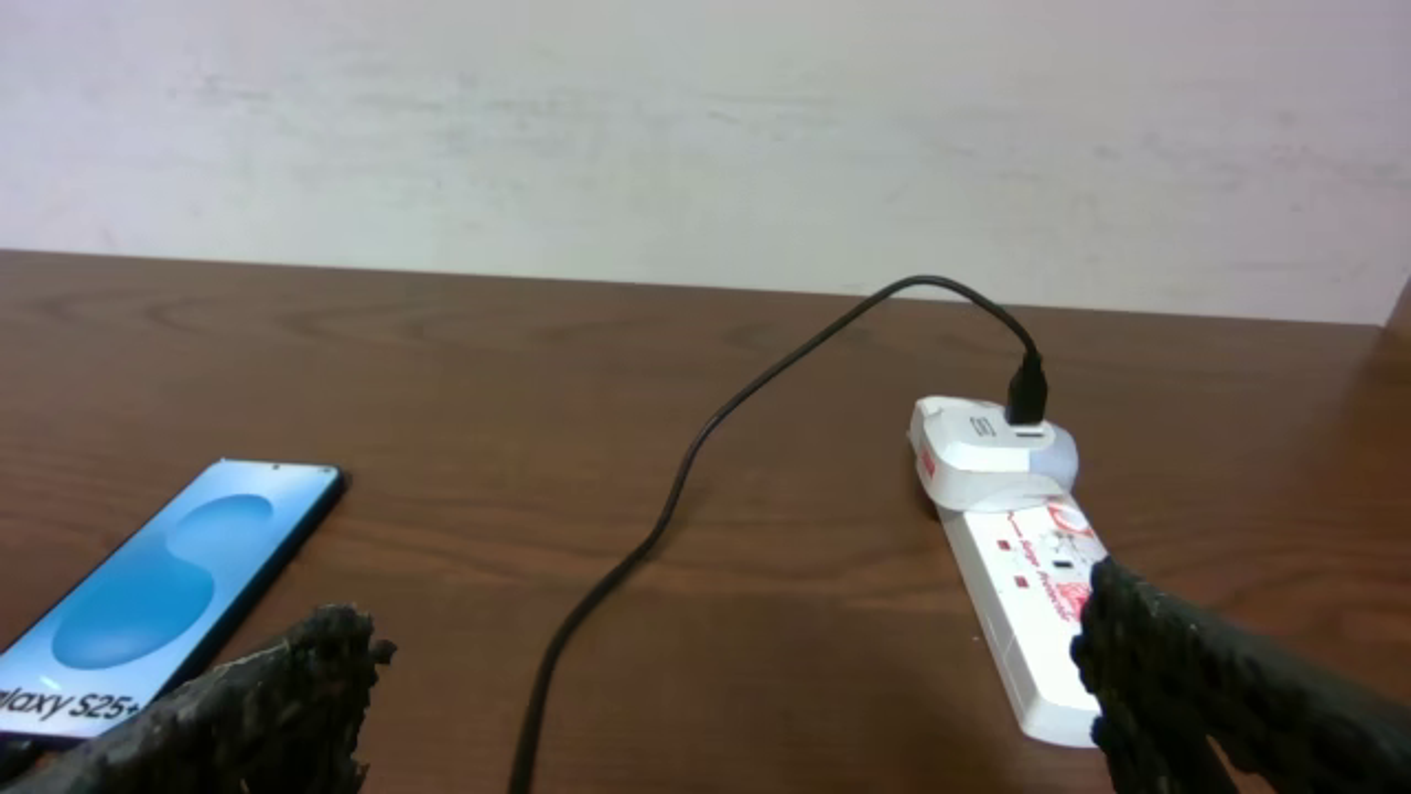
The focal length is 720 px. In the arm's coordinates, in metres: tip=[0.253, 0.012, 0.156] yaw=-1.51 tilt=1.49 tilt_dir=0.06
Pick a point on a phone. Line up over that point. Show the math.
Phone: at (144, 620)
Where the gripper would land: below the image
Offset right in the image ≈ -0.214 m
Offset up in the image ≈ 0.134 m
Image right, in the arm's axes = (cos(yaw), sin(yaw)) = (cos(-1.51), sin(-1.51)) = (0.061, -0.998)
Image up, in the arm's axes = (-sin(yaw), cos(yaw)) = (0.998, 0.061)
Move = offset right × image right + offset up × image up = -0.214 × (0.061, -0.998) + 0.134 × (0.998, 0.061) = (0.121, 0.222) m
Goal = tip + move = (0.253, 0.012) + (0.121, 0.222) = (0.374, 0.234) m
Distance to move = √(0.121² + 0.222²) = 0.253 m
Lined up before the move (within 0.02 m)? 0.253 ≥ 0.02, so no
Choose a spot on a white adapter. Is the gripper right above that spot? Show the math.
White adapter: at (997, 470)
Where the gripper would land: below the image
Offset right in the image ≈ 0.137 m
Offset up in the image ≈ 0.197 m
Image right, in the arm's axes = (cos(yaw), sin(yaw)) = (cos(-1.51), sin(-1.51)) = (0.061, -0.998)
Image up, in the arm's axes = (-sin(yaw), cos(yaw)) = (0.998, 0.061)
Move = offset right × image right + offset up × image up = 0.137 × (0.061, -0.998) + 0.197 × (0.998, 0.061) = (0.205, -0.125) m
Goal = tip + move = (0.253, 0.012) + (0.205, -0.125) = (0.458, -0.113) m
Distance to move = √(0.205² + (-0.125)²) = 0.240 m
Lined up (within 0.02 m)? 0.240 ≥ 0.02, so no
